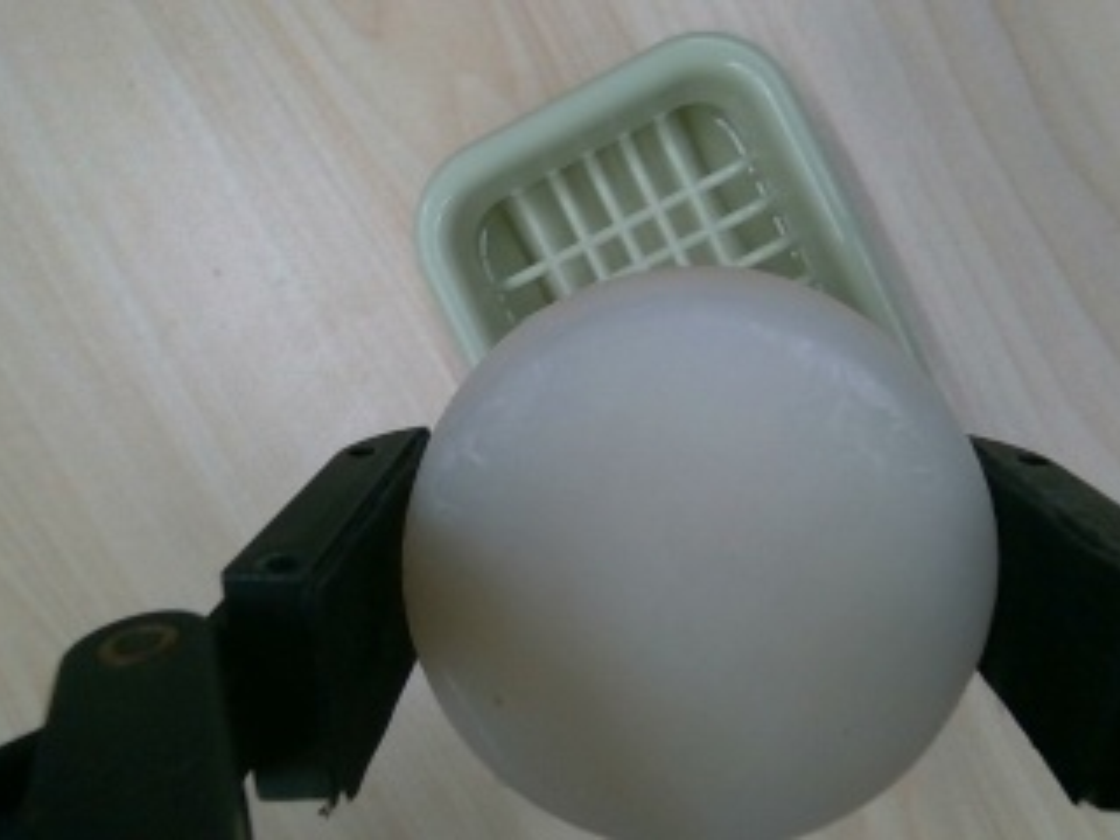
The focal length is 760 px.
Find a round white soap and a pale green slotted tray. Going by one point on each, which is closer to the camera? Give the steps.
Round white soap: pixel (698, 547), depth ≈ 7.6 cm
Pale green slotted tray: pixel (663, 169), depth ≈ 17.2 cm
Compare the depths: 7.6 < 17.2
Answer: round white soap
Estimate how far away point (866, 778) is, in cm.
8.0
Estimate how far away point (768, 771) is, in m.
0.079
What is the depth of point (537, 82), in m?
0.185
